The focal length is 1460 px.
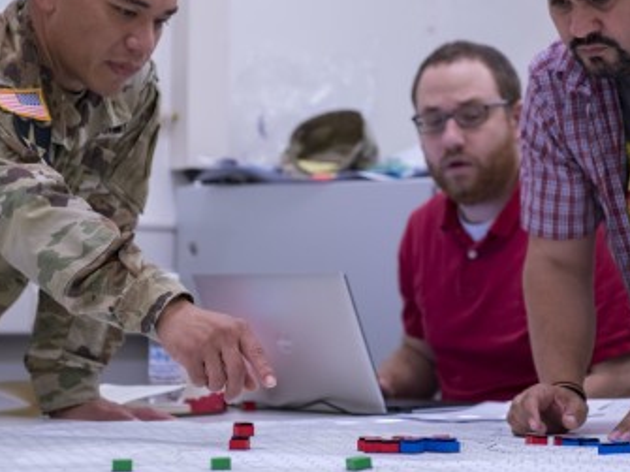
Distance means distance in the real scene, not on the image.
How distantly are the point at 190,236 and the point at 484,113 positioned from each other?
1.07m

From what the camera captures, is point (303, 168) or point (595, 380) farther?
point (303, 168)

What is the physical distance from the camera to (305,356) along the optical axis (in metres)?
2.41

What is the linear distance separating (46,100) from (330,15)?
205cm

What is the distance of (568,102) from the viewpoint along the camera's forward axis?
2019 mm

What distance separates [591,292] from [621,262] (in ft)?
0.24

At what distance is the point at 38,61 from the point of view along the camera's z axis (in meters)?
2.15

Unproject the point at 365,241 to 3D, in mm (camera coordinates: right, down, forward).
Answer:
(120, 13, 3449)

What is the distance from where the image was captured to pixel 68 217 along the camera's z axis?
1.79 m

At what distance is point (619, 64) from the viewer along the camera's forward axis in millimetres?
1887

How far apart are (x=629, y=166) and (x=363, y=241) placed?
1.50m

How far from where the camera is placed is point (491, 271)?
2842 mm

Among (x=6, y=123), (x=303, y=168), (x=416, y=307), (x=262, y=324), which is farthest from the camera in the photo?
(x=303, y=168)

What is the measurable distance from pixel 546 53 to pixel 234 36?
1.96m

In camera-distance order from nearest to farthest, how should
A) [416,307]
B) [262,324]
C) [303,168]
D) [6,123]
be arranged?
[6,123] < [262,324] < [416,307] < [303,168]

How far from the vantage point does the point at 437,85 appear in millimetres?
3030

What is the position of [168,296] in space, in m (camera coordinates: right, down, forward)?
(-0.17, 0.07, 1.75)

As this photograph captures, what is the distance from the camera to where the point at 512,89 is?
3049 millimetres

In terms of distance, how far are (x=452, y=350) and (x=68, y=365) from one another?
2.74 feet

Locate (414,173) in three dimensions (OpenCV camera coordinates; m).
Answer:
(0.24, -0.15, 3.49)

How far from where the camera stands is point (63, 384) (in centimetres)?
239

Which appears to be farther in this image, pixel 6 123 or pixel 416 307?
pixel 416 307

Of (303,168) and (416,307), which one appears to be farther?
(303,168)
